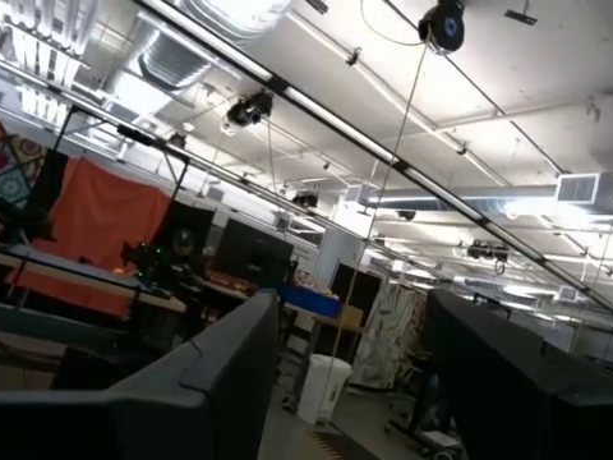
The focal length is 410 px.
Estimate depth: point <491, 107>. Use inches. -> 128.9 inches
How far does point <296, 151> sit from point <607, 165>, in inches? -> 126.0 inches
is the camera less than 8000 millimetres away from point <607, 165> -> yes
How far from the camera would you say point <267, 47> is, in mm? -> 3397 millimetres
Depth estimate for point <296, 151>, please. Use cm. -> 513.0 centimetres
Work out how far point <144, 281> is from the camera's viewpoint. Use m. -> 2.930 metres
